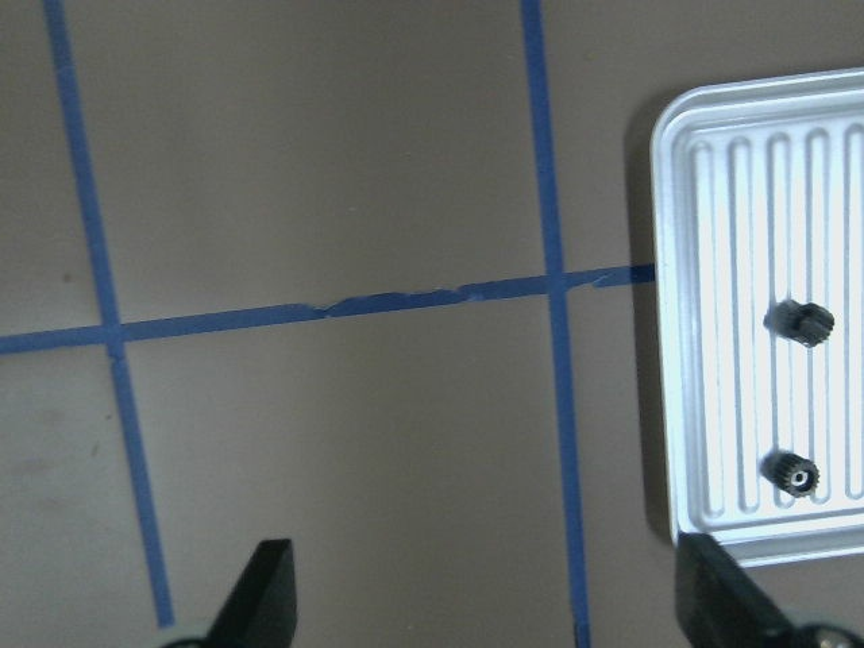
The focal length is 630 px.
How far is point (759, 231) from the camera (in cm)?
33.2
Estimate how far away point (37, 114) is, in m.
0.323
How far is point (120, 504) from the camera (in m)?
0.357
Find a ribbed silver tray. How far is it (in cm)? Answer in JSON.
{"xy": [716, 270], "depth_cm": 33.5}
